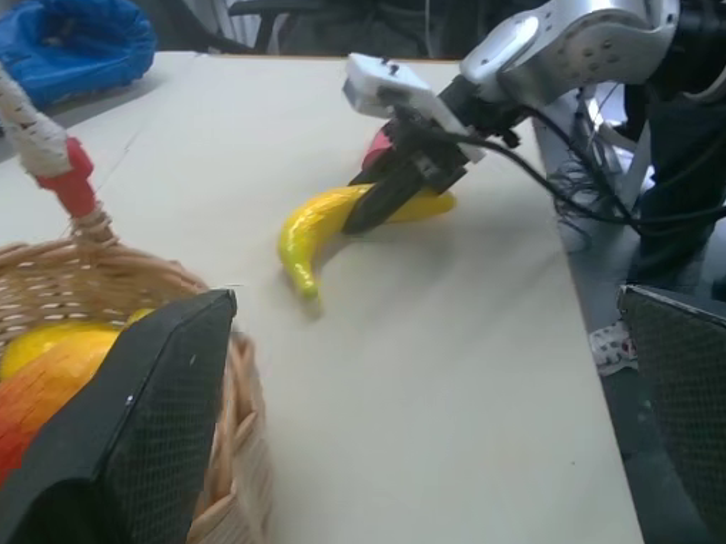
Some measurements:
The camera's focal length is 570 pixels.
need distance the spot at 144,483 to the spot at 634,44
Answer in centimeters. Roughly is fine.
Approximately 37 cm
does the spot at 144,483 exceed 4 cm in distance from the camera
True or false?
True
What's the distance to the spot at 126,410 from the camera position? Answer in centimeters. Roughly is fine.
Approximately 6 cm
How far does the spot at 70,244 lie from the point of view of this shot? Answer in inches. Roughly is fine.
Approximately 11 in
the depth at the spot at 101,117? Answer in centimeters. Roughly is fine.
Approximately 60 cm
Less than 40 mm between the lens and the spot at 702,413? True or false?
False
